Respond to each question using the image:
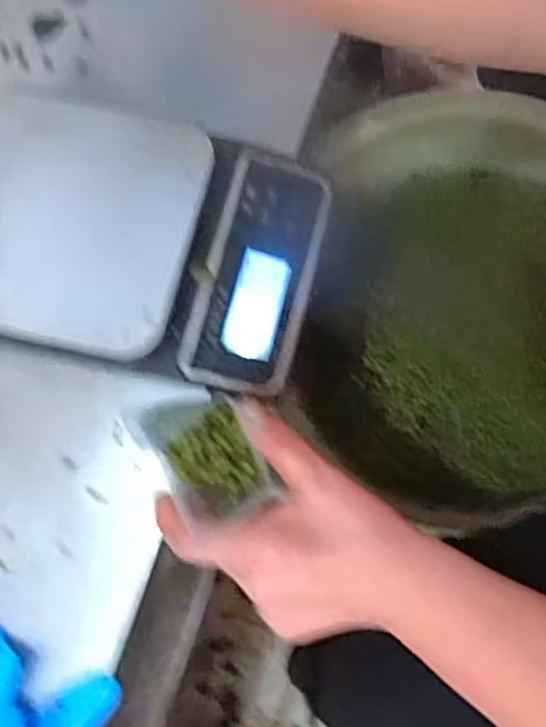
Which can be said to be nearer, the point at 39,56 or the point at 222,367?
the point at 222,367

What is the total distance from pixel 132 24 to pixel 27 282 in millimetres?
248

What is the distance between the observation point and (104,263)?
405 millimetres

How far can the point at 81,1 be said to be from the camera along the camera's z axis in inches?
19.75

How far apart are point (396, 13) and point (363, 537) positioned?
0.279 meters

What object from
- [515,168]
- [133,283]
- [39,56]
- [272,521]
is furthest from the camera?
[515,168]

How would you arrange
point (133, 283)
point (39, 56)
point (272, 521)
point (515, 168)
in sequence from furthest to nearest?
point (515, 168), point (39, 56), point (133, 283), point (272, 521)

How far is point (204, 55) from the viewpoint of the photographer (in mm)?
575

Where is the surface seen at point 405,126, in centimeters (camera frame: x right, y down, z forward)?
(11.8, -20.4, 56.3)

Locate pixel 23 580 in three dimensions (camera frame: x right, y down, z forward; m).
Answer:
(-0.138, 0.125, 0.430)

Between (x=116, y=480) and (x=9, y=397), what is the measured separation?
87 millimetres

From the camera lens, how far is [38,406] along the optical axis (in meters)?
0.451

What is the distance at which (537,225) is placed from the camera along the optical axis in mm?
584

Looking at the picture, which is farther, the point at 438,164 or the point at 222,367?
the point at 438,164

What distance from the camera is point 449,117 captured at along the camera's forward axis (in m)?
0.555

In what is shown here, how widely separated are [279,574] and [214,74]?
1.431ft

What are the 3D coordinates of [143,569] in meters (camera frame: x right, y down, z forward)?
(-0.070, 0.121, 0.420)

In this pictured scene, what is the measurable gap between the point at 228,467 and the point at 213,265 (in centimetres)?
12.1

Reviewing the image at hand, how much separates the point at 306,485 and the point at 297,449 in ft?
0.062

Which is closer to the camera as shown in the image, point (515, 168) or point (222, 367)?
point (222, 367)

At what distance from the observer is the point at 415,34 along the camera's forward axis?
1.197 ft

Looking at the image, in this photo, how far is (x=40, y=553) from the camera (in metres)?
0.432

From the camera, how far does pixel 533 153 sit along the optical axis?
56.5cm
